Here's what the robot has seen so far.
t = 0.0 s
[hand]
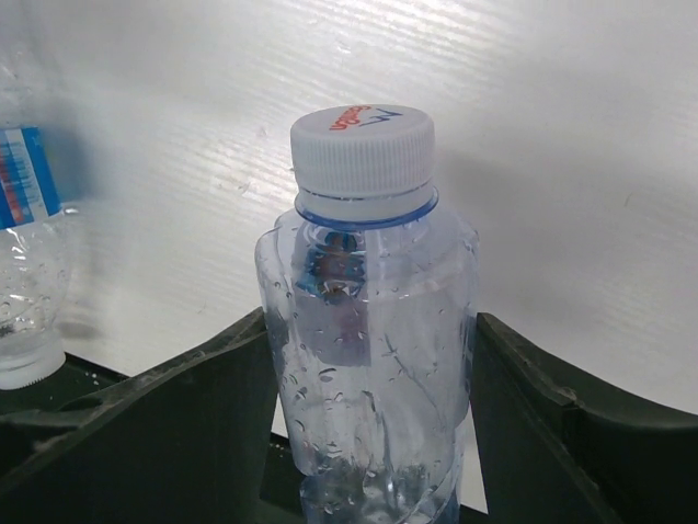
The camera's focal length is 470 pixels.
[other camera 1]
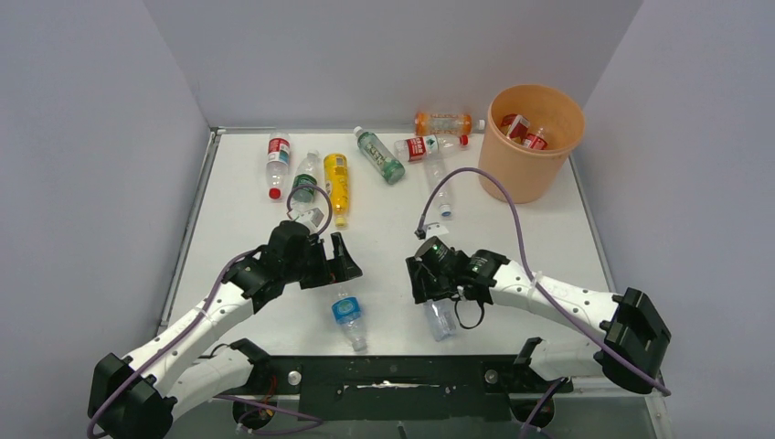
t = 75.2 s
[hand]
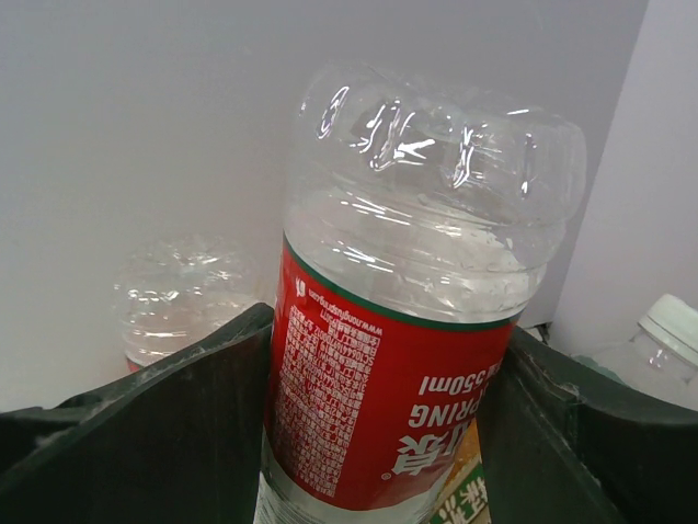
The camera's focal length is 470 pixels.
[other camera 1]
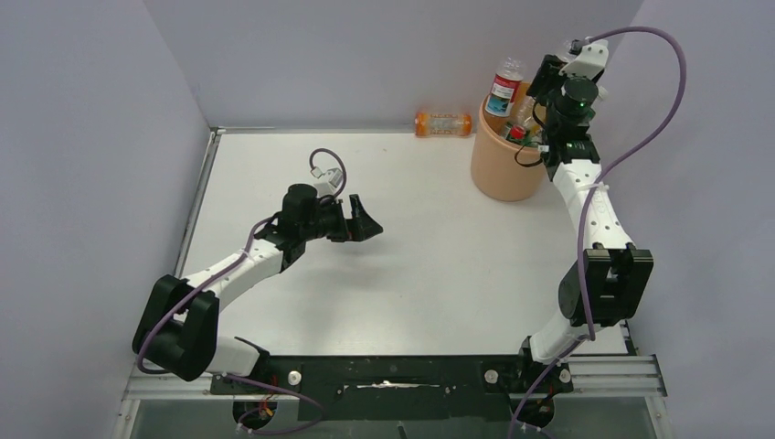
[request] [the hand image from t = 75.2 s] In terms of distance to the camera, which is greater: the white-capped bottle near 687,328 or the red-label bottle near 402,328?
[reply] the white-capped bottle
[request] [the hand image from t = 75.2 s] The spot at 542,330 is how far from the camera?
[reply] The depth is 60.7 cm.
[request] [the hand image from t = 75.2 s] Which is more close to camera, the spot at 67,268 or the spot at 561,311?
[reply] That would be the spot at 67,268.
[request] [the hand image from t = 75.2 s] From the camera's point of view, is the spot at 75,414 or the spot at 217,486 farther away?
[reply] The spot at 217,486 is further away.
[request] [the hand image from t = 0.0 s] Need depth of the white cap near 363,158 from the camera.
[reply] 9.4 cm or so.
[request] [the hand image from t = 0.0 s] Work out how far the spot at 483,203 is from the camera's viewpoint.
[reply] Estimated at 20.4 cm.
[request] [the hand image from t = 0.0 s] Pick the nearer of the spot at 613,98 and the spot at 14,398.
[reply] Looks like the spot at 613,98.
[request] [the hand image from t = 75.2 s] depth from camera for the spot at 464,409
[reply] I'd say 9.9 cm.
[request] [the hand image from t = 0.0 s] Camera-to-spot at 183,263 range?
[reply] The spot at 183,263 sits about 24.3 cm away.
